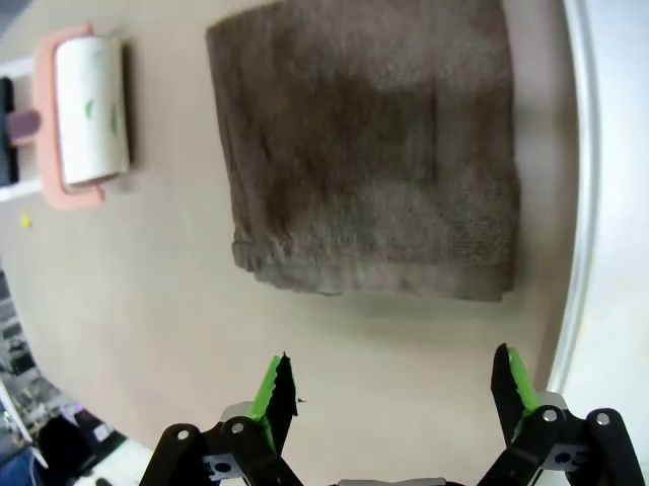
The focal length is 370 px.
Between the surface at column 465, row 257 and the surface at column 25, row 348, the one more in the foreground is the surface at column 465, row 257.
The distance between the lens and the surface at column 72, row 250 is 33.3 cm.
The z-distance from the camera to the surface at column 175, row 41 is 20.9 cm.
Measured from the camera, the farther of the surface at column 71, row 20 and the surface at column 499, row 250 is the surface at column 71, row 20.
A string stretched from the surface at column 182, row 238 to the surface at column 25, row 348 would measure 188.2 cm.
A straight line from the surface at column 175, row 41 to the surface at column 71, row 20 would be 17.6 cm long.
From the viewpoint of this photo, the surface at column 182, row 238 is 25.2 cm away.
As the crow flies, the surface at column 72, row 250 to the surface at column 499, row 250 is 38.6 cm.
